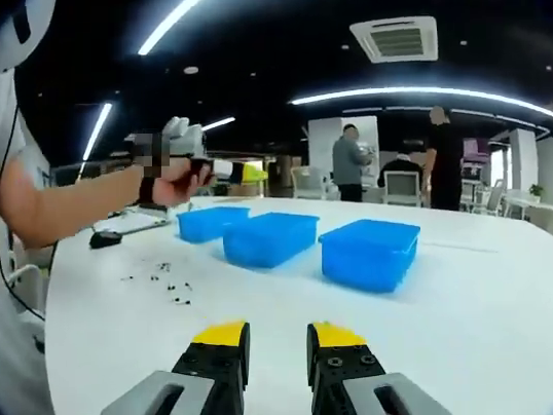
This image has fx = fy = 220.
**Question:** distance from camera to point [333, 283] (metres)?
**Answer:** 0.263 m

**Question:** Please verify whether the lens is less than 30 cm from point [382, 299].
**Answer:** yes

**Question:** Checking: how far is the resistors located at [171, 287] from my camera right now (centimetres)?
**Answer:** 25.2 cm

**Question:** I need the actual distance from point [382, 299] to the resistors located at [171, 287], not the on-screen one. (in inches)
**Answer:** 10.5 in

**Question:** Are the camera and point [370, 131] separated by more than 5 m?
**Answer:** no

